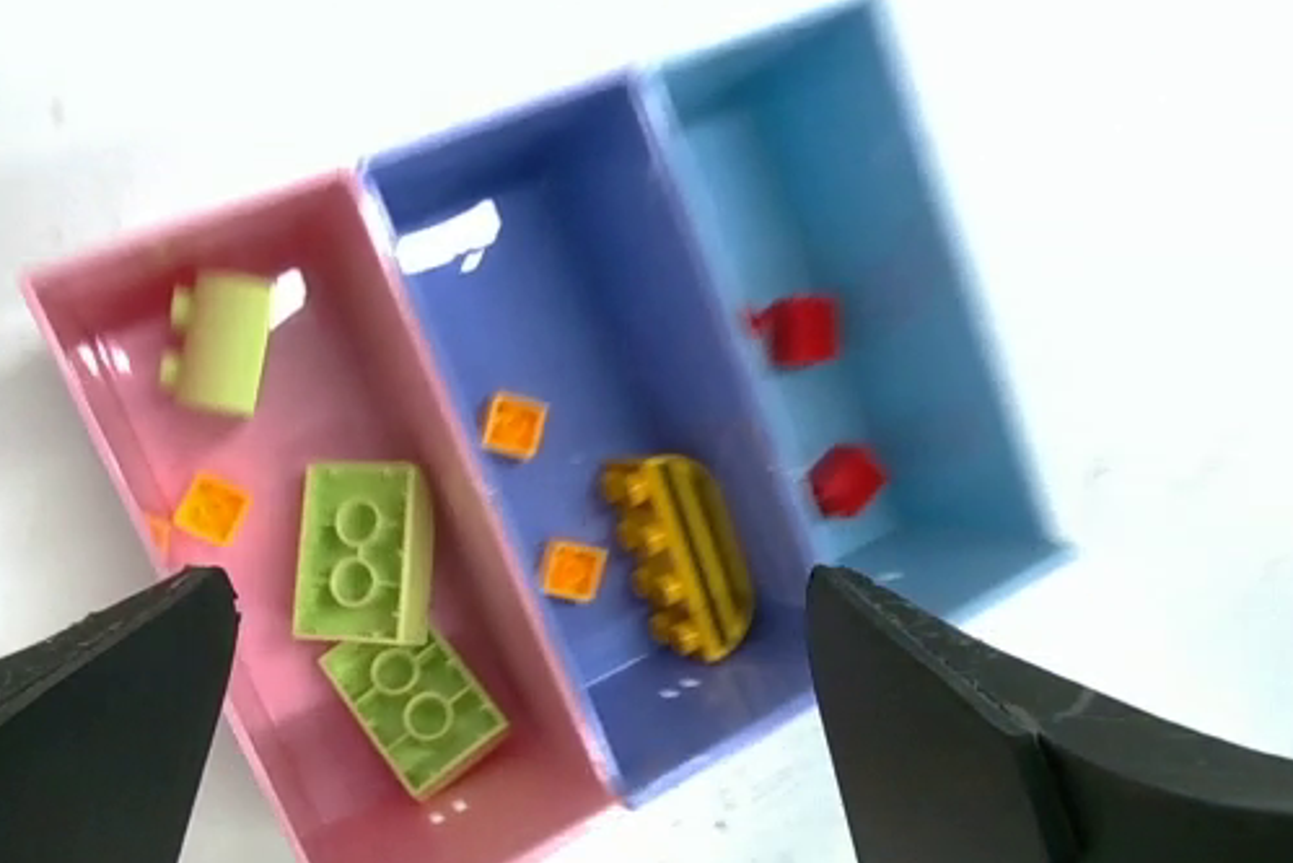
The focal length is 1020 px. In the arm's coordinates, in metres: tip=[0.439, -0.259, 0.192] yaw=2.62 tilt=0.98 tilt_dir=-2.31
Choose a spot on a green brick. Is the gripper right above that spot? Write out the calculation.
Green brick: pixel (369, 522)
Going straight down, the gripper lands at: (387, 565)
Error right in the image ≈ -0.004 m
Error up in the image ≈ 0.011 m
Image right, in the arm's axes = (cos(yaw), sin(yaw)) = (cos(2.62), sin(2.62)) = (-0.867, 0.498)
Image up, in the arm's axes = (-sin(yaw), cos(yaw)) = (-0.498, -0.867)
Move = error right · image right + error up · image up = -0.004 · (-0.867, 0.498) + 0.011 · (-0.498, -0.867) = (-0.002, -0.012) m
New position = tip + move = (0.439, -0.259) + (-0.002, -0.012) = (0.437, -0.271) m
Length of the move = √((-0.002)² + (-0.012)²) = 0.012 m
Lined up (within 0.02 m)? 0.012 < 0.02, so yes
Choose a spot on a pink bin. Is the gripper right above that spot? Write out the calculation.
Pink bin: pixel (351, 387)
Going straight down, the gripper lands at: (387, 565)
Error right in the image ≈ -0.007 m
Error up in the image ≈ 0.050 m
Image right, in the arm's axes = (cos(yaw), sin(yaw)) = (cos(2.62), sin(2.62)) = (-0.867, 0.498)
Image up, in the arm's axes = (-sin(yaw), cos(yaw)) = (-0.498, -0.867)
Move = error right · image right + error up · image up = -0.007 · (-0.867, 0.498) + 0.050 · (-0.498, -0.867) = (-0.019, -0.047) m
New position = tip + move = (0.439, -0.259) + (-0.019, -0.047) = (0.420, -0.306) m
Length of the move = √((-0.019)² + (-0.047)²) = 0.051 m
Lined up (within 0.02 m)? 0.051 ≥ 0.02, so no
